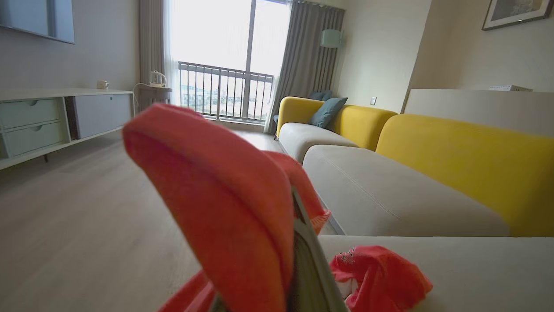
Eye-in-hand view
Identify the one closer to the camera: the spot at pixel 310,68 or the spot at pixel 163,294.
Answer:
The spot at pixel 163,294
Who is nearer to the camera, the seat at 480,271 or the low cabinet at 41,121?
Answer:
The seat
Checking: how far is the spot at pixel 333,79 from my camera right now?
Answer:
3.82 m
